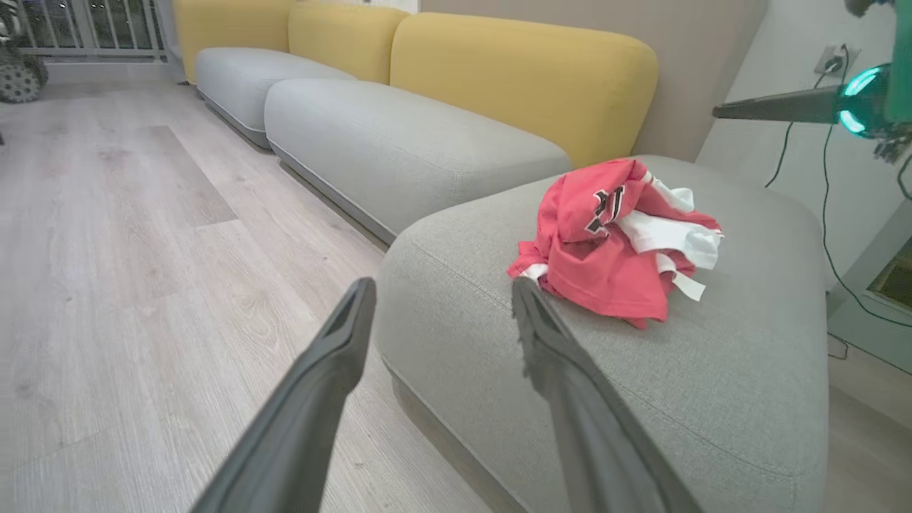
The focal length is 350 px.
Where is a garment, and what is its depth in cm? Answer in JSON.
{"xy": [625, 241], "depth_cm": 38.8}
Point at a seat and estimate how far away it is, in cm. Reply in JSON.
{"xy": [717, 375], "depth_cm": 32.9}
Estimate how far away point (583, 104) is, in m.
1.079
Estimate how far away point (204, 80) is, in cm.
197.6
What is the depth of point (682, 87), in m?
1.101
